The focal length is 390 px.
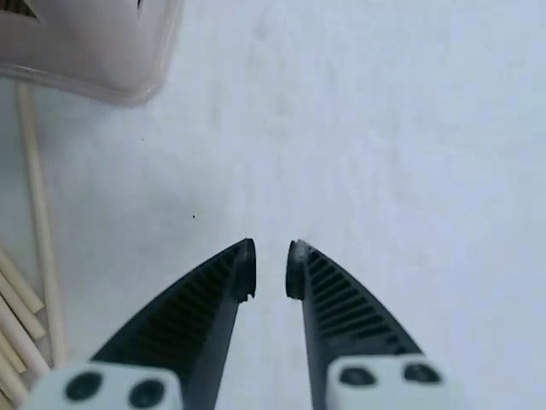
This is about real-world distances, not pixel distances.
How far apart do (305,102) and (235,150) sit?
0.04 m

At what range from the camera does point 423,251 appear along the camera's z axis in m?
0.19

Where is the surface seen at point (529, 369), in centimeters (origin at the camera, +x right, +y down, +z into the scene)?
(13.0, 8.5, 19.2)

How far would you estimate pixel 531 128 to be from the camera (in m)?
0.21

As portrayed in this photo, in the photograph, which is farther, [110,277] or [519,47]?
[519,47]

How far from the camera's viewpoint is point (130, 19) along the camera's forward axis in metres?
0.14

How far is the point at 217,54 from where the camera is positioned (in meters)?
0.20

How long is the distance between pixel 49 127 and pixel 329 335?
0.525 ft

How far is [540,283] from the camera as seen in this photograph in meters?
0.20

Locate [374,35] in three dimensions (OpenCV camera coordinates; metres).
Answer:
(0.057, -0.087, 0.206)

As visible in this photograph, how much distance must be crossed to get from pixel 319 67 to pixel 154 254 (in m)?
0.12

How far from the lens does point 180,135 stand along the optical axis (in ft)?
0.61

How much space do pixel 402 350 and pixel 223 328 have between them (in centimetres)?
4.6

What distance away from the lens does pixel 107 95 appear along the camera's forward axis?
0.18 meters

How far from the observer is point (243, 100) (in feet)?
0.63

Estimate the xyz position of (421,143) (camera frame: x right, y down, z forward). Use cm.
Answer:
(7.9, -2.9, 20.1)

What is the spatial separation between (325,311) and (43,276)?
135 millimetres

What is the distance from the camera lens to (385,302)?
18.9cm

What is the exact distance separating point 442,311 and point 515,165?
0.09 m
